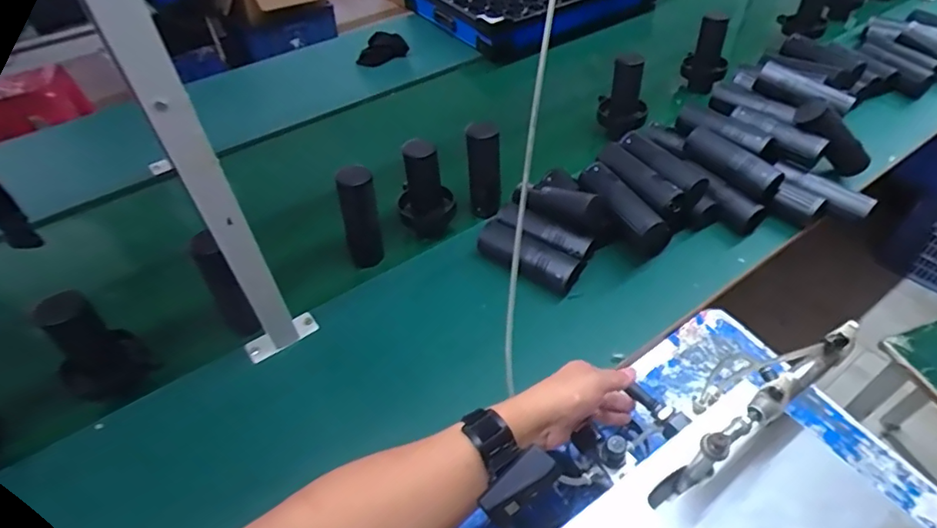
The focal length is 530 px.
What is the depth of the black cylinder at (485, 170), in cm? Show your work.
Edges: (481, 121), (488, 218)
Real span ≈ 16.4 cm
Span in the image = √((488 - 481)² + (218 - 121)²) = 97 px
Distance from the camera = focal length · real span / span in the image = 530 · 16.4 / 97 = 89.6 cm
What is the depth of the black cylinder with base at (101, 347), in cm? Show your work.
Edges: (41, 300), (130, 392)
Real span ≈ 16.4 cm
Span in the image = √((130 - 41)² + (392 - 300)²) = 128 px
Distance from the camera = focal length · real span / span in the image = 530 · 16.4 / 128 = 67.9 cm
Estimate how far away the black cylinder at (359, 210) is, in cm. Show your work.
Edges: (351, 165), (370, 267)
Real span ≈ 16.1 cm
Span in the image = √((370 - 351)² + (267 - 165)²) = 104 px
Distance from the camera = focal length · real span / span in the image = 530 · 16.1 / 104 = 82.0 cm
